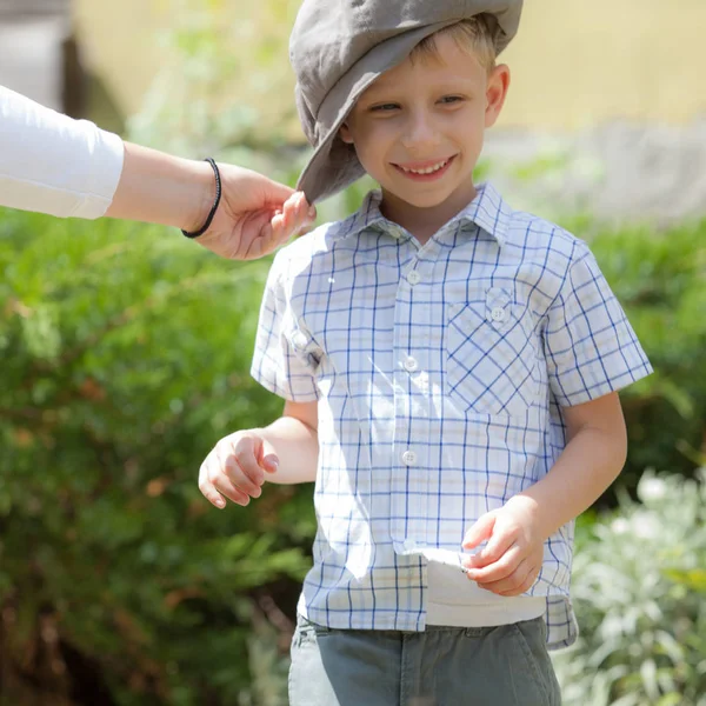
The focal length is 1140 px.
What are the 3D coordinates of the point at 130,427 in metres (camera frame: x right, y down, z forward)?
(-0.62, 0.21, 3.17)

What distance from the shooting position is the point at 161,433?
11.0 ft

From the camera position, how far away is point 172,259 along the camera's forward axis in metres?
3.73

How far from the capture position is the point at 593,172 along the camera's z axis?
16.6ft

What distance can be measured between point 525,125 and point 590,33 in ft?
1.68

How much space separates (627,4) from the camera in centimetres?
522

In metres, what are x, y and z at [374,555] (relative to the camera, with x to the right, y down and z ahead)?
(0.04, 0.33, 1.85)

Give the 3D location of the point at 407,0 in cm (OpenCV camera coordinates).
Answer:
(8, -55, 176)

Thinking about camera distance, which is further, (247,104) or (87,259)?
(247,104)

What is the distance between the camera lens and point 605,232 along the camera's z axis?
15.0ft

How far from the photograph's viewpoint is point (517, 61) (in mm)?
5414

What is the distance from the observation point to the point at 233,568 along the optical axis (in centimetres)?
334

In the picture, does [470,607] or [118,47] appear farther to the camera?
[118,47]

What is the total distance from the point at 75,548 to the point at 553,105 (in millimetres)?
3246

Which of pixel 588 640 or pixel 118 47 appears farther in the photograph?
pixel 118 47

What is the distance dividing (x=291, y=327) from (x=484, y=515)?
52 centimetres

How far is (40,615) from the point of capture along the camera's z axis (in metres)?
3.47

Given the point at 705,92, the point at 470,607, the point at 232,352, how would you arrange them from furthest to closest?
the point at 705,92
the point at 232,352
the point at 470,607

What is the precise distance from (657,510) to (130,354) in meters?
1.70

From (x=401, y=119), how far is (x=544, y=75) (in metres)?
3.73

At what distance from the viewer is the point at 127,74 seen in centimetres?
592

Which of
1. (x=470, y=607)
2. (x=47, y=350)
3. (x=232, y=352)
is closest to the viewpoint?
(x=470, y=607)

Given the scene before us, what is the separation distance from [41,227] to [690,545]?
2.22 m
